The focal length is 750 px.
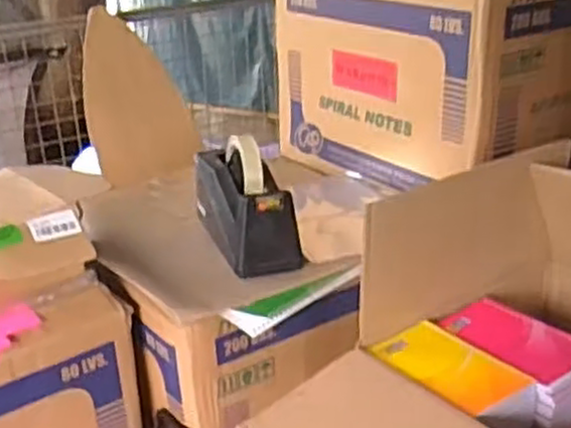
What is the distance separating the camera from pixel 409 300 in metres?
0.717

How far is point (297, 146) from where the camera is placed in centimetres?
116.8

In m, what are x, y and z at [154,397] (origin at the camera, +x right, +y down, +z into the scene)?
(-0.150, 0.211, 0.837)

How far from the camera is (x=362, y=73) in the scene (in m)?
1.016

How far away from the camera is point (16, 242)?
2.376 ft

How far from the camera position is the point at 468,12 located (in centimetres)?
84.0

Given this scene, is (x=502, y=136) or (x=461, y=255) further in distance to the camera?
(x=502, y=136)

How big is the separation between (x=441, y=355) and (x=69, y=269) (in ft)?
1.233

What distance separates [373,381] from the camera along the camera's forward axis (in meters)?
0.634

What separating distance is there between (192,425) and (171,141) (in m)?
1.371

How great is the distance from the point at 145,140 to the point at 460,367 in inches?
60.14

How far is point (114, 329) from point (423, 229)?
0.333 m

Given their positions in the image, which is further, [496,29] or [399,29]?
[399,29]

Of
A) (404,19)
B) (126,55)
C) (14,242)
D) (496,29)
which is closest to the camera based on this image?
(14,242)

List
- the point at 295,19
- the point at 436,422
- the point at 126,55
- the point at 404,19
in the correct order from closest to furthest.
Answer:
1. the point at 436,422
2. the point at 404,19
3. the point at 295,19
4. the point at 126,55

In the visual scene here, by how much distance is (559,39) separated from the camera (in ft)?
3.063

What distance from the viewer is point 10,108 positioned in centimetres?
190.6

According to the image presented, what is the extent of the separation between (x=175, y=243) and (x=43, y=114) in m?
1.155

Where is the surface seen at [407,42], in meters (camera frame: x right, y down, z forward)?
(0.146, -0.206, 0.936)

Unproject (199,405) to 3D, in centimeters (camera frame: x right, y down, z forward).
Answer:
(-9.1, 20.3, 77.6)

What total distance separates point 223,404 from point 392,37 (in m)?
0.497

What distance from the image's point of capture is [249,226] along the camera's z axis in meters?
0.789

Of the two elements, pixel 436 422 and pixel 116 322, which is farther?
pixel 116 322
